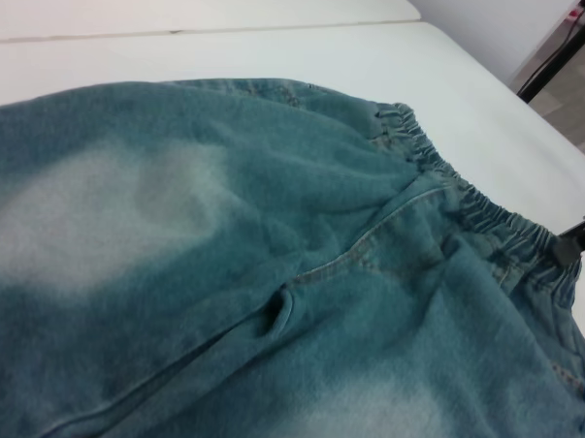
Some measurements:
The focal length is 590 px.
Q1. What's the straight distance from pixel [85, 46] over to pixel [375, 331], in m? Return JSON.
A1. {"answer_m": 0.288}

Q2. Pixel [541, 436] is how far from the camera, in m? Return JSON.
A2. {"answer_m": 0.368}

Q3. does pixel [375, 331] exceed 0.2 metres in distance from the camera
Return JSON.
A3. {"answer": true}

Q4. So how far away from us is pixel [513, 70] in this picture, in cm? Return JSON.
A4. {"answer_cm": 86.0}

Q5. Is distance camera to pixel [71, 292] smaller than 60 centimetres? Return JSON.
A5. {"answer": true}

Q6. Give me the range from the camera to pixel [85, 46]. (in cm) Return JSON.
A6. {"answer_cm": 43.0}

